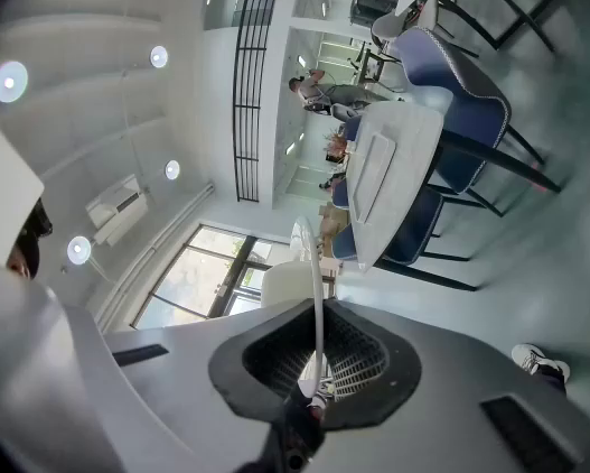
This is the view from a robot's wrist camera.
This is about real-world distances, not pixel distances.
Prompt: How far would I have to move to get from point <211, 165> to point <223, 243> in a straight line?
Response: 2.59 metres.

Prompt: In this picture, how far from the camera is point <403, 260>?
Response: 0.72 metres.

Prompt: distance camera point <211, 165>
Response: 5.09 metres.

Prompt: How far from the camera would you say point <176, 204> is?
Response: 4.97 metres.

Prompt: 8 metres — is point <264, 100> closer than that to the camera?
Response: Yes.

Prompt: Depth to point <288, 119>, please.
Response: 4.56 metres.

